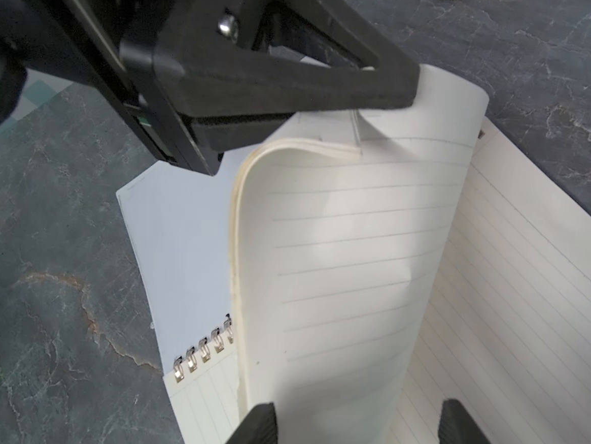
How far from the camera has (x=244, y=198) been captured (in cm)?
10.2

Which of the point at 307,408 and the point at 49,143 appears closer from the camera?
the point at 307,408

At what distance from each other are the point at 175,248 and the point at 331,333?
212 mm

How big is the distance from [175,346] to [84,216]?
0.168 metres

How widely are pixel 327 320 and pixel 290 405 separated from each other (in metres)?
0.026

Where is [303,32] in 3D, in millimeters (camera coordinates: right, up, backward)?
(5, 67, -135)

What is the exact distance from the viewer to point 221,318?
0.815ft

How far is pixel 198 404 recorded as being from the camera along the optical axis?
22.6cm

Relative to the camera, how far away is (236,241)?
0.337ft

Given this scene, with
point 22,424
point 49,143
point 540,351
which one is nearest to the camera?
point 540,351

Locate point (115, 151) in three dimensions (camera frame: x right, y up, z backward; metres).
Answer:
(-0.173, 0.064, -0.381)

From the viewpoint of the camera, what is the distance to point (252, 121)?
0.126 metres

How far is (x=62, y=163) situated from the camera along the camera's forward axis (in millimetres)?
404

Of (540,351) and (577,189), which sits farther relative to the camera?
(577,189)

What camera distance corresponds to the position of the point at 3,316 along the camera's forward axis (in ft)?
1.081

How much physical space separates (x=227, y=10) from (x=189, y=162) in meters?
0.060

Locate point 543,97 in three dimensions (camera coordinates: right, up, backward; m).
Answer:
(0.184, 0.087, -0.228)

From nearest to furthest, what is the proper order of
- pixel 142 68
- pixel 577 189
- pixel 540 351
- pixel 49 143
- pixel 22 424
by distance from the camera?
pixel 142 68
pixel 540 351
pixel 577 189
pixel 22 424
pixel 49 143

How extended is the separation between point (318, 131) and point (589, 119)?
0.732 ft

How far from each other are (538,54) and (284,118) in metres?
0.247

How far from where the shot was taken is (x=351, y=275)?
112 millimetres

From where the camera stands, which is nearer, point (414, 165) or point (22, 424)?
point (414, 165)

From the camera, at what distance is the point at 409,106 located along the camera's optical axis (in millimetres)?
120
